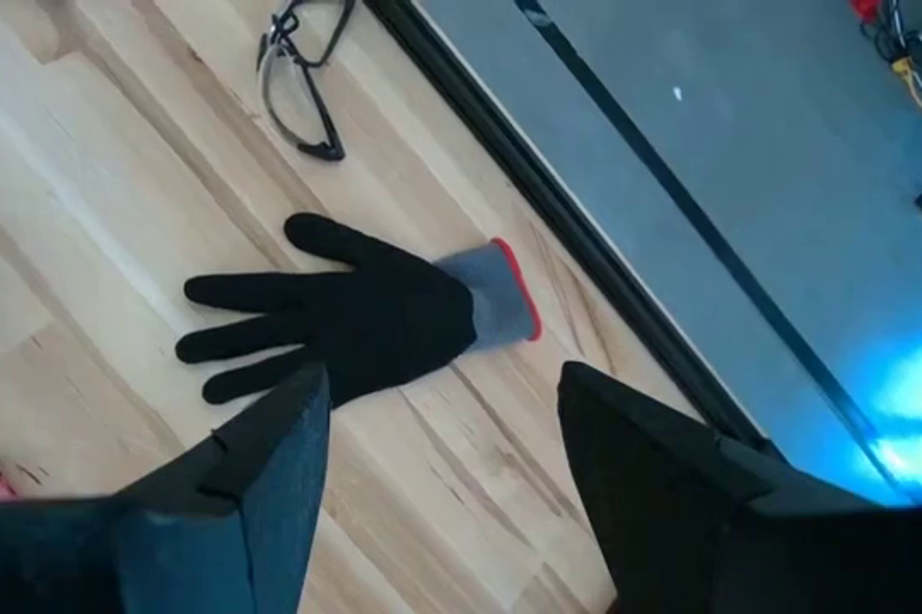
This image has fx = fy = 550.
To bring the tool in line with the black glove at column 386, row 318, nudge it left.
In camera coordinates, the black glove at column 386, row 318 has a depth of 14.6 inches.
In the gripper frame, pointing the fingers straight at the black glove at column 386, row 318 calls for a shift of 0.8 inches left and 3.2 inches down.
